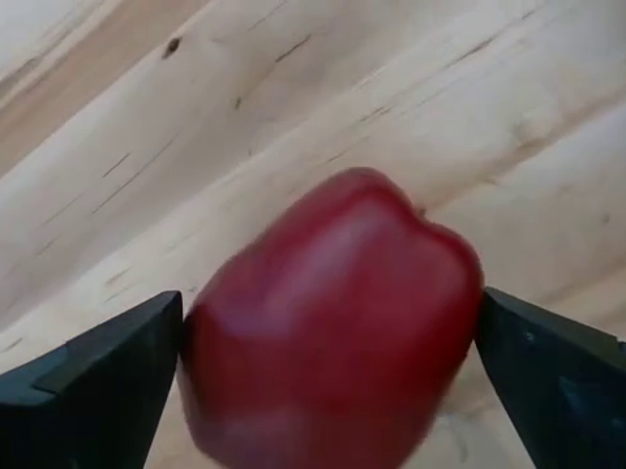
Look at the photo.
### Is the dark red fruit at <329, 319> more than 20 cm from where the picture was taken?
No.

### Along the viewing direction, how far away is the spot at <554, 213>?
Looking through the camera, the spot at <554, 213> is about 0.135 m away.

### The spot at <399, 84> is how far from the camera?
Looking through the camera, the spot at <399, 84> is about 0.127 m away.

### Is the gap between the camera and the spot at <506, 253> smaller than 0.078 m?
No.

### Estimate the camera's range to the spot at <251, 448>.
From where the picture was taken, the spot at <251, 448> is about 0.099 m away.

